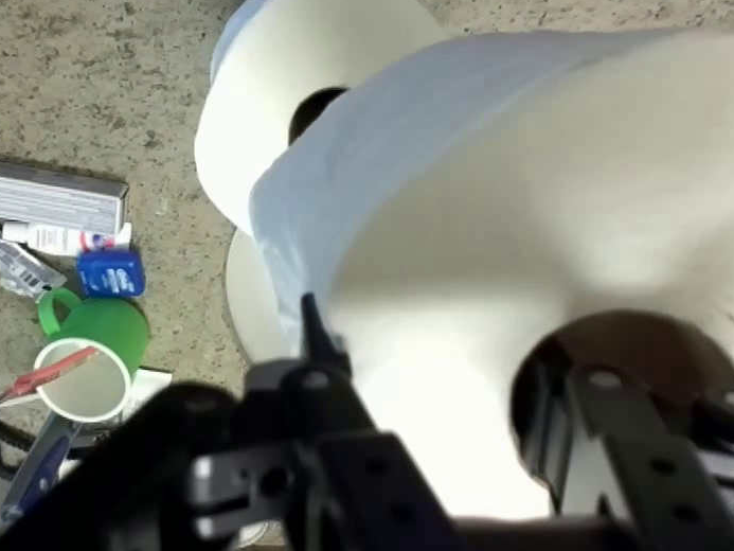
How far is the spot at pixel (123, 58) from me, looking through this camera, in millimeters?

563 mm

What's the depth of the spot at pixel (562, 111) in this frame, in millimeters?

141 mm

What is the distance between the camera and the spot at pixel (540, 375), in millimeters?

140 mm

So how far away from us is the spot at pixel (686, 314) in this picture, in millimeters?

154 mm

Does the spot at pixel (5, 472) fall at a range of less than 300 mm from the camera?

No

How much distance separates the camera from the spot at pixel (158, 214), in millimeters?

617 mm

